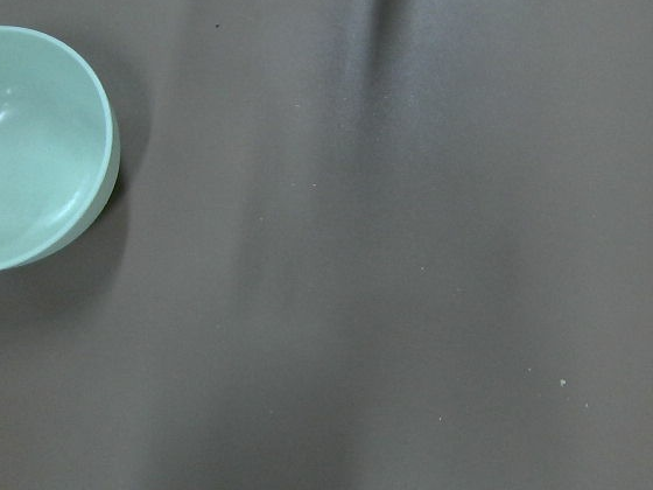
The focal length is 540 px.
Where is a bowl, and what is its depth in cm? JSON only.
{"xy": [41, 148], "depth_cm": 33.2}
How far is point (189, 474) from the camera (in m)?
0.298
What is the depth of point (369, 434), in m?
0.302
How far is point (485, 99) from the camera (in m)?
0.341
